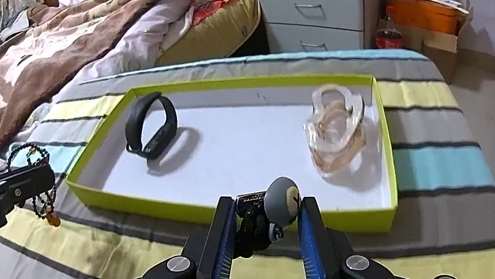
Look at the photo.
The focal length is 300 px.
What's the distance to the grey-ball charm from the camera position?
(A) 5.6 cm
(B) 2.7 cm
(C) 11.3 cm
(C) 11.3 cm
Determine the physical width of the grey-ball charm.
1.4 cm
